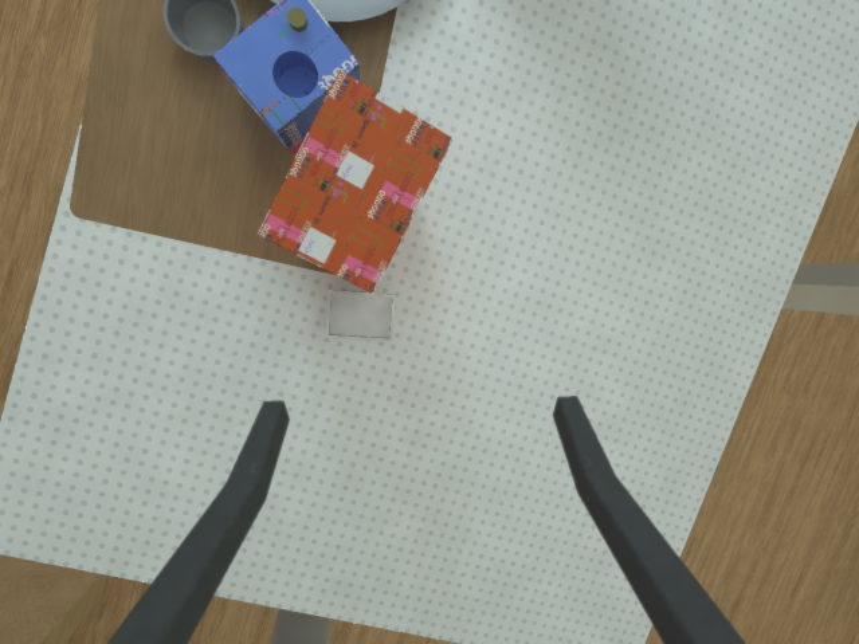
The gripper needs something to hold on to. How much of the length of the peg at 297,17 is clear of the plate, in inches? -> 0.3
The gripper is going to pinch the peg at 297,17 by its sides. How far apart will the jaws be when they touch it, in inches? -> 0.6
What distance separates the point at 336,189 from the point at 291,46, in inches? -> 7.9
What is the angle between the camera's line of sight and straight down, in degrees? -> 11
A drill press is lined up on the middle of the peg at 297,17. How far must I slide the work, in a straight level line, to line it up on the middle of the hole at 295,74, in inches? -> 1.7
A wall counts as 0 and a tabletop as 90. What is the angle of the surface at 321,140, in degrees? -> 90
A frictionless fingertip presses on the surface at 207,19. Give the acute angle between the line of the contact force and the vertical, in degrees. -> 0
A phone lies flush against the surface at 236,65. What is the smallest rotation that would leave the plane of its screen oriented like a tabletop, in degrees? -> 0
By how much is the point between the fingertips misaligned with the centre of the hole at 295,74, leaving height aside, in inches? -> 8.9
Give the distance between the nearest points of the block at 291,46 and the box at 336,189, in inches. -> 1.6
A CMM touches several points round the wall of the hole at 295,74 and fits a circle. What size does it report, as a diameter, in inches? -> 1.5
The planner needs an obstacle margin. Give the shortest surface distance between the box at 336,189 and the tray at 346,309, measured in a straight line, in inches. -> 0.4
